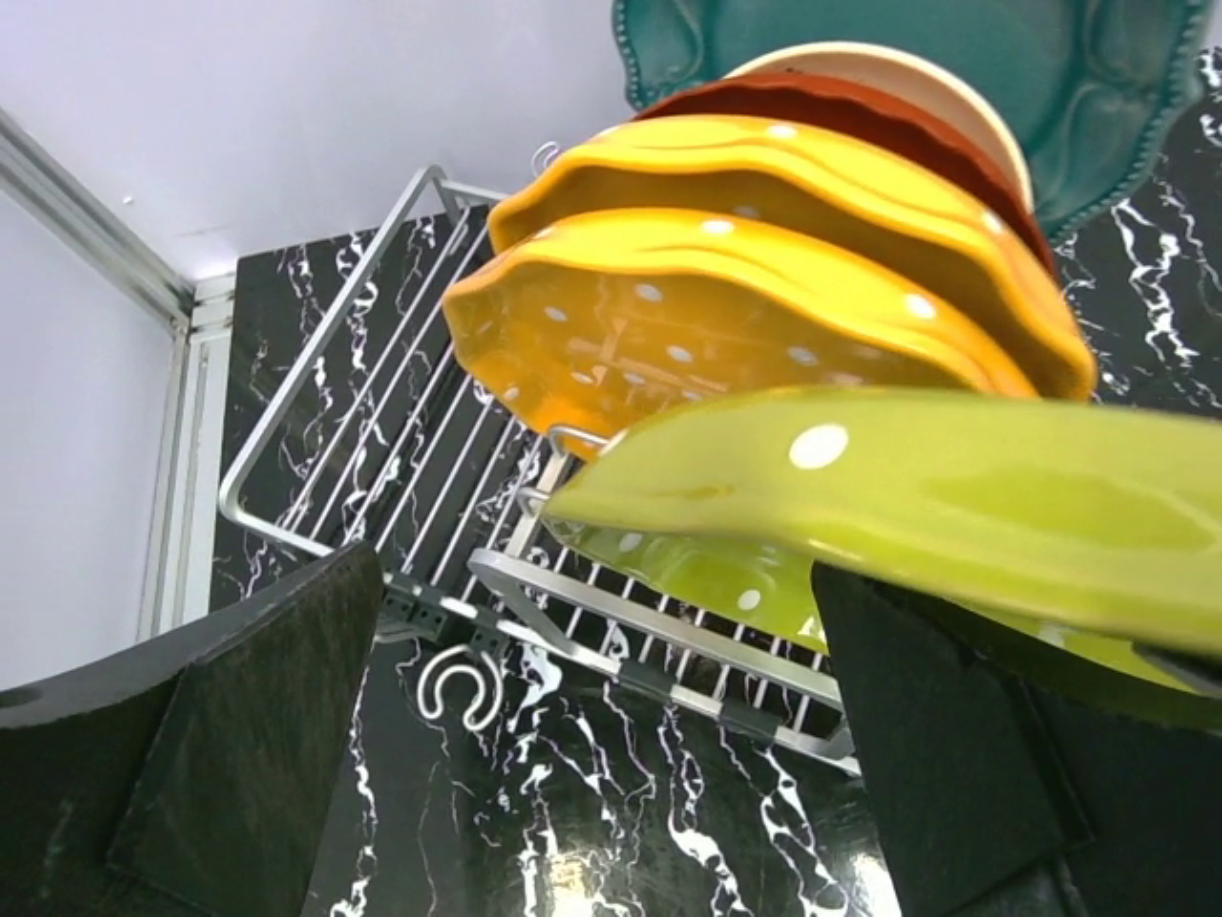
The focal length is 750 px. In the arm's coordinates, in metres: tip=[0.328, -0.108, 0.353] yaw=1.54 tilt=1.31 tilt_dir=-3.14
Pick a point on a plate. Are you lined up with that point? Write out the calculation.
Plate: pixel (829, 186)
Spot straight below the gripper: (603, 561)
Error right in the picture ≈ 0.051 m
Error up in the picture ≈ 0.079 m
Picture right, in the arm's axes = (cos(yaw), sin(yaw)) = (cos(1.54), sin(1.54)) = (0.031, 1.000)
Picture up, in the arm's axes = (-sin(yaw), cos(yaw)) = (-1.000, 0.031)
Move = error right × picture right + error up × picture up = 0.051 × (0.031, 1.000) + 0.079 × (-1.000, 0.031) = (-0.077, 0.053) m
Target = tip + move = (0.328, -0.108) + (-0.077, 0.053) = (0.251, -0.055) m
Length of the move = √((-0.077)² + 0.053²) = 0.093 m
Lined up (within 0.02 m)? 0.093 ≥ 0.02, so no
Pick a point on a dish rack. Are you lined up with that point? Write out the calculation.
Dish rack: pixel (426, 472)
Spot straight below the gripper: (603, 561)
Error right in the picture ≈ -0.182 m
Error up in the picture ≈ 0.186 m
Picture right, in the arm's axes = (cos(yaw), sin(yaw)) = (cos(1.54), sin(1.54)) = (0.031, 1.000)
Picture up, in the arm's axes = (-sin(yaw), cos(yaw)) = (-1.000, 0.031)
Move = error right × picture right + error up × picture up = -0.182 × (0.031, 1.000) + 0.186 × (-1.000, 0.031) = (-0.192, -0.176) m
Target = tip + move = (0.328, -0.108) + (-0.192, -0.176) = (0.136, -0.284) m
Length of the move = √((-0.192)² + (-0.176)²) = 0.260 m
Lined up (within 0.02 m)? 0.260 ≥ 0.02, so no
